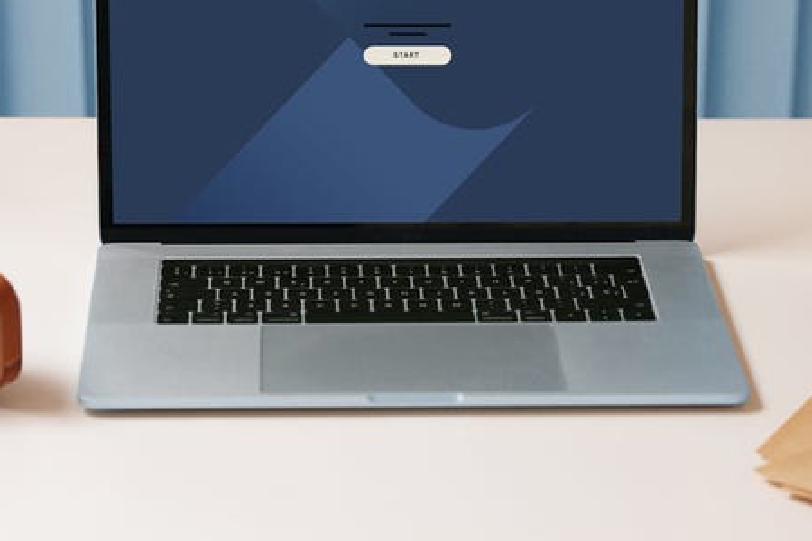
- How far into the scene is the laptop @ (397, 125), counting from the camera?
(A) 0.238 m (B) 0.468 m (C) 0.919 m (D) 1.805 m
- (D) 1.805 m
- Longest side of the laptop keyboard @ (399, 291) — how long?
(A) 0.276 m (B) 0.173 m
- (A) 0.276 m
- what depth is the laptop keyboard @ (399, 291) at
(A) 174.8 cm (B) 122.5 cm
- (A) 174.8 cm
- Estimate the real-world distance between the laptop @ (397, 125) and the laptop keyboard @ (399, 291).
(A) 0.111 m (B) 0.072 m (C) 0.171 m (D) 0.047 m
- (A) 0.111 m
